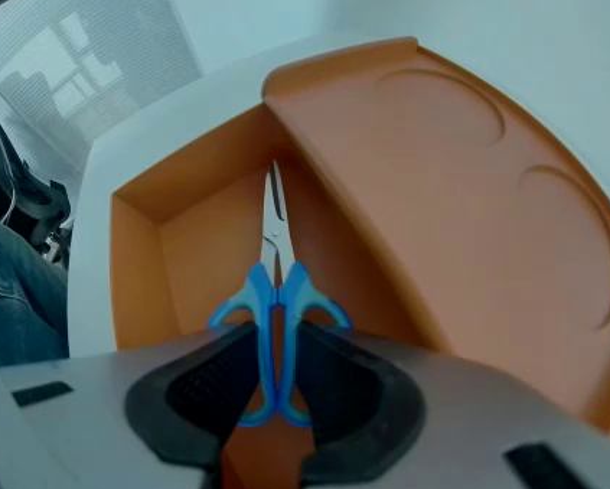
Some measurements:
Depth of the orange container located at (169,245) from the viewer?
approximately 15.7 cm

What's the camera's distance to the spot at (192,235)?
approximately 15.8 cm

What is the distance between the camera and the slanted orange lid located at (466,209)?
approximately 8.8 cm

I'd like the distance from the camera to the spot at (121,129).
approximately 26.1 cm

